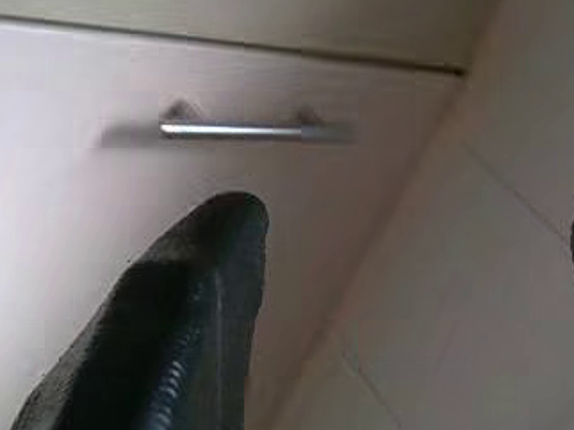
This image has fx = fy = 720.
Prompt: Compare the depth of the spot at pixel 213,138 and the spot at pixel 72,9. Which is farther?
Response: The spot at pixel 213,138

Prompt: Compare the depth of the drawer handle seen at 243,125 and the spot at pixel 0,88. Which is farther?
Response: The drawer handle seen at 243,125

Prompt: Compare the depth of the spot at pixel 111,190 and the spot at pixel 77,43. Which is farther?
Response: The spot at pixel 111,190

